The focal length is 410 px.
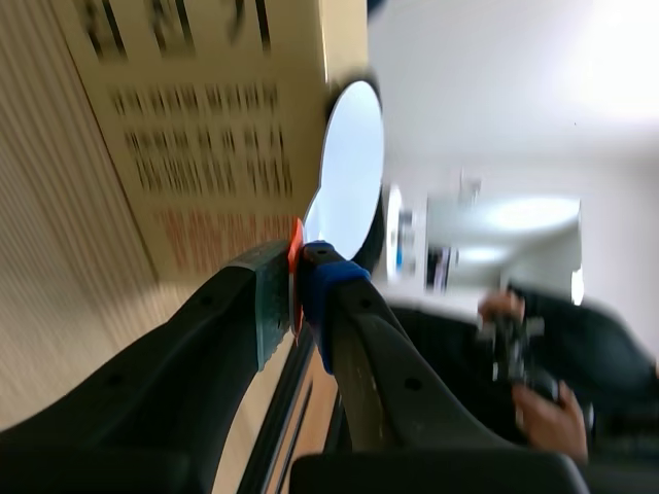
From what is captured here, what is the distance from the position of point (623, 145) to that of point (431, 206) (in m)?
1.01

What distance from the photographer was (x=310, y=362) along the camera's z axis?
1.766 feet

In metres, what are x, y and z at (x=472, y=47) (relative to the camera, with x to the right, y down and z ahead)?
(0.494, -0.716, 1.449)

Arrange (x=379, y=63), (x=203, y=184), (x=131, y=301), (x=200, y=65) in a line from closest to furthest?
(x=200, y=65)
(x=203, y=184)
(x=131, y=301)
(x=379, y=63)

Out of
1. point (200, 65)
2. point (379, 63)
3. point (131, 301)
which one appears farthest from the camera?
point (379, 63)

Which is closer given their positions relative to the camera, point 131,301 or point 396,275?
point 131,301

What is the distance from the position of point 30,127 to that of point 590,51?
5.564 ft

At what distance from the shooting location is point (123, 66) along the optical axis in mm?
154

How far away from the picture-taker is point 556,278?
7.791 feet

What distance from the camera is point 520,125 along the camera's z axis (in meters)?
1.90

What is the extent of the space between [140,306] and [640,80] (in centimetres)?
187.7

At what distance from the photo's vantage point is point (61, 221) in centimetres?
16.2

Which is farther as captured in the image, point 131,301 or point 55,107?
point 131,301

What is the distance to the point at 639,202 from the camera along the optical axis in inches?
83.49

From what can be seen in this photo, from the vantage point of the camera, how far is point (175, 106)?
0.521 feet

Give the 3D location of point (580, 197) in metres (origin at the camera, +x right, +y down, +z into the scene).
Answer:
(1.352, -0.265, 2.210)

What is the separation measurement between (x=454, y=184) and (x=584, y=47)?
3.681ft

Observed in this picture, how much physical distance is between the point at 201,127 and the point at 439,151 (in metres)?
2.29

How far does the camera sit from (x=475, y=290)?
2.42 m

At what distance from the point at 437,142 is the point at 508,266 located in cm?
84.6

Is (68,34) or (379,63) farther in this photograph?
(379,63)

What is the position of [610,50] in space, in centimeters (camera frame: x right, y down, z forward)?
(93.4, -66.2, 135.4)

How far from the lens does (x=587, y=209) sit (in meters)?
2.20
